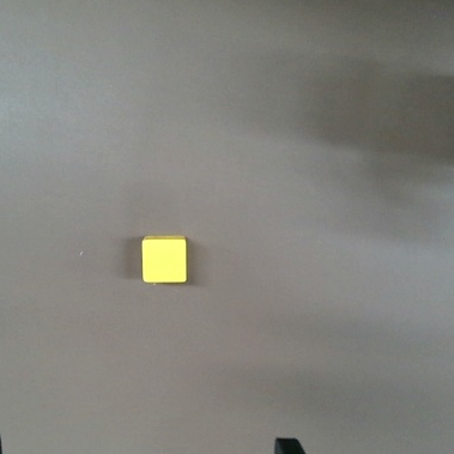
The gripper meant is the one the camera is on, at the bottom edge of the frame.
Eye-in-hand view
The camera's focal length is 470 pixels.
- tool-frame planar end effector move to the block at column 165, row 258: Right: 1cm and up: 4cm
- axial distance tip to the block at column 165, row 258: 37cm
